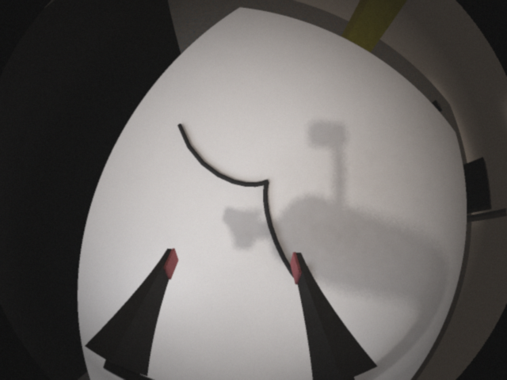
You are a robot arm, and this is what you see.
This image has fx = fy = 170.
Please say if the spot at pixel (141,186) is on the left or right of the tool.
Left.
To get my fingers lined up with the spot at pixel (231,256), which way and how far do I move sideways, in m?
Left by 0.009 m.
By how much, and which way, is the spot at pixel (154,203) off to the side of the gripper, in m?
Left by 0.107 m.
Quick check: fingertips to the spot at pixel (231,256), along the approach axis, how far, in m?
0.055 m.
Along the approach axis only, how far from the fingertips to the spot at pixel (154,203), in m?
0.084 m.
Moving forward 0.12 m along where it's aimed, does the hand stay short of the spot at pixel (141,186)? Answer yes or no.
No.
